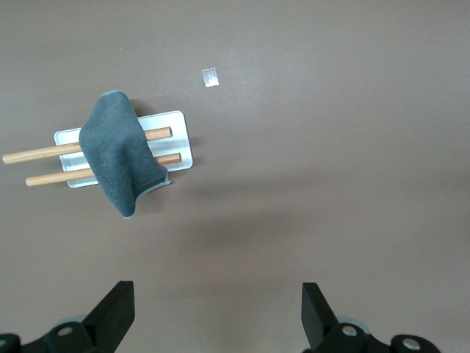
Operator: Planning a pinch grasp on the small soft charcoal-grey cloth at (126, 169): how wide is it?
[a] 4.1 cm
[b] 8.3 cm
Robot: [b] 8.3 cm
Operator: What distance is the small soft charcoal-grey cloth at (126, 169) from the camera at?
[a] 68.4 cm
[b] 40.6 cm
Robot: [b] 40.6 cm
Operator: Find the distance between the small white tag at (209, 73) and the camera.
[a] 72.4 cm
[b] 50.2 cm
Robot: [b] 50.2 cm
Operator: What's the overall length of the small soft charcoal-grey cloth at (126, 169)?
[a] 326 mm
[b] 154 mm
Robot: [b] 154 mm
